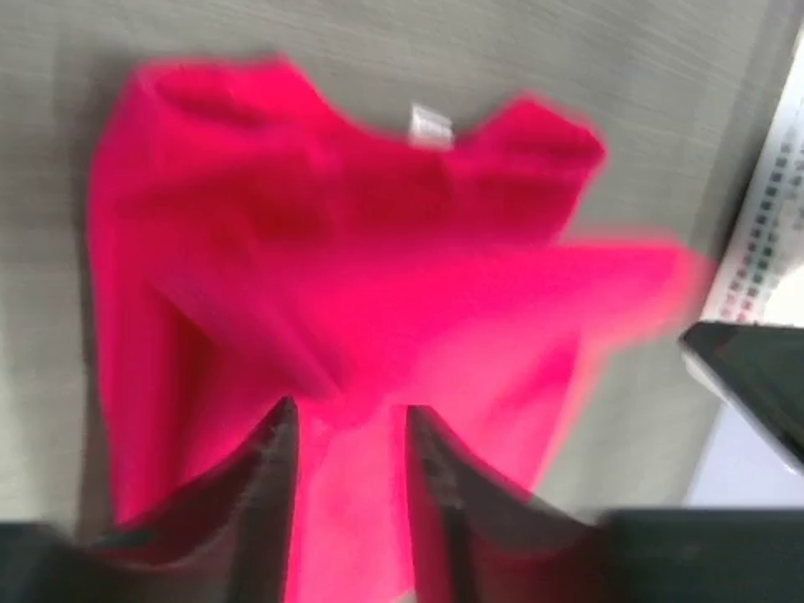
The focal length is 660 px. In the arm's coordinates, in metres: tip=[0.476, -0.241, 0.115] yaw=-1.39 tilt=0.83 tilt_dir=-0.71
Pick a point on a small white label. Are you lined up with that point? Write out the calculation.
Small white label: pixel (428, 127)
Where the gripper would land if it went straight down: (186, 308)
Error right in the image ≈ 0.114 m
Error up in the image ≈ 0.047 m
Image right, in the arm's axes = (cos(yaw), sin(yaw)) = (cos(-1.39), sin(-1.39)) = (0.180, -0.984)
Image up, in the arm's axes = (-sin(yaw), cos(yaw)) = (0.984, 0.180)
Move = error right · image right + error up · image up = 0.114 · (0.180, -0.984) + 0.047 · (0.984, 0.180) = (0.067, -0.104) m
Target = tip + move = (0.476, -0.241) + (0.067, -0.104) = (0.543, -0.345) m
Length of the move = √(0.067² + (-0.104)²) = 0.124 m
Lined up (within 0.02 m)? 0.124 ≥ 0.02, so no
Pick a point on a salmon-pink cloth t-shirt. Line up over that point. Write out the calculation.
Salmon-pink cloth t-shirt: pixel (285, 249)
Where the gripper would land if it went straight down: (186, 308)
Error right in the image ≈ 0.040 m
Error up in the image ≈ 0.011 m
Image right, in the arm's axes = (cos(yaw), sin(yaw)) = (cos(-1.39), sin(-1.39)) = (0.180, -0.984)
Image up, in the arm's axes = (-sin(yaw), cos(yaw)) = (0.984, 0.180)
Move = error right · image right + error up · image up = 0.040 · (0.180, -0.984) + 0.011 · (0.984, 0.180) = (0.018, -0.037) m
Target = tip + move = (0.476, -0.241) + (0.018, -0.037) = (0.494, -0.278) m
Length of the move = √(0.018² + (-0.037)²) = 0.041 m
Lined up before moving (within 0.02 m)? 0.041 ≥ 0.02, so no
